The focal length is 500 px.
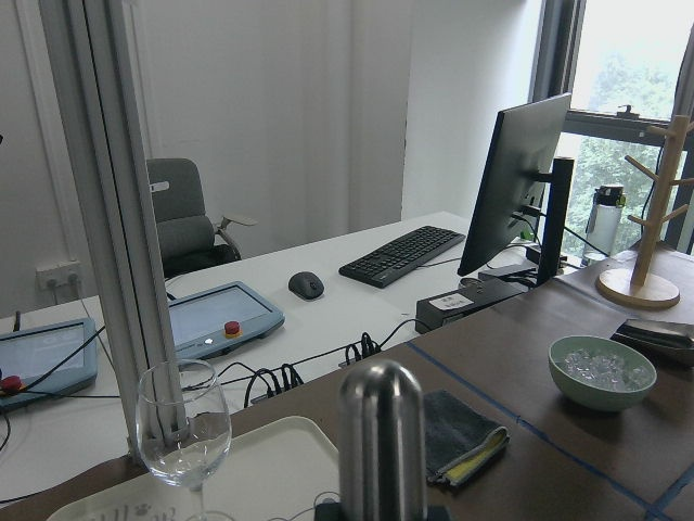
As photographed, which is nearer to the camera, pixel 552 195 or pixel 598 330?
pixel 598 330

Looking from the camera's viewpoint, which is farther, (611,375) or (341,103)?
(341,103)

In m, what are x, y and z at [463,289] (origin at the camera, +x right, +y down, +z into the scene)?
(0.253, 0.056, 1.099)

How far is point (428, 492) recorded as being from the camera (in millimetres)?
557

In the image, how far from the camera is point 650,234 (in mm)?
970

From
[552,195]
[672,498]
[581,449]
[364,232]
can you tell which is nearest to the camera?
[672,498]

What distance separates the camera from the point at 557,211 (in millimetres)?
1088

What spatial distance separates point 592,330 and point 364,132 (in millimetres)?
1827

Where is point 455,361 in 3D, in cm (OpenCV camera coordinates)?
(16.8, 15.3, 78.3)

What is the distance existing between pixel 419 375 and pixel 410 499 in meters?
0.657

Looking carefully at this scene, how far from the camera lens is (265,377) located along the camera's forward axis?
35.51 inches

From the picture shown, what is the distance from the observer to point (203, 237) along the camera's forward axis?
7.087 ft

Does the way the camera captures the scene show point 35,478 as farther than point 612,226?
No

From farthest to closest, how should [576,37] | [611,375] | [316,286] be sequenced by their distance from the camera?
[576,37]
[316,286]
[611,375]

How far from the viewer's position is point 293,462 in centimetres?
59.1

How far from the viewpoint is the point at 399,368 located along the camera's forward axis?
12.6cm

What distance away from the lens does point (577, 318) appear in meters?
0.909

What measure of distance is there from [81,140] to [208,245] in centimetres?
177.2

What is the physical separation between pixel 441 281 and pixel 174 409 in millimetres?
962

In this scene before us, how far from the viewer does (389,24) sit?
7.263 feet

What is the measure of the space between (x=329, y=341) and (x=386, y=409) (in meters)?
0.922

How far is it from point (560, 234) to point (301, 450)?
77.8cm

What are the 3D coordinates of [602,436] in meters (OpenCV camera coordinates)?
(0.322, 0.219, 0.636)
